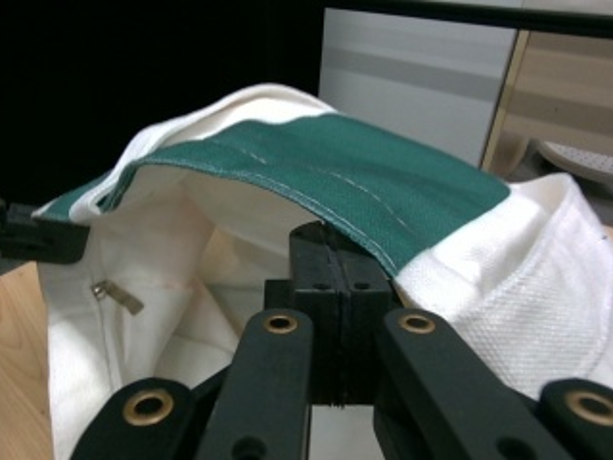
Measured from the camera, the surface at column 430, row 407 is 5.5 centimeters away.
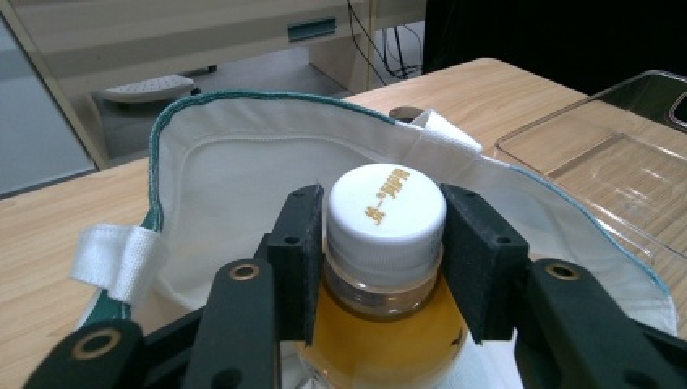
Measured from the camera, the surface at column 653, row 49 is 102.8 centimeters away.
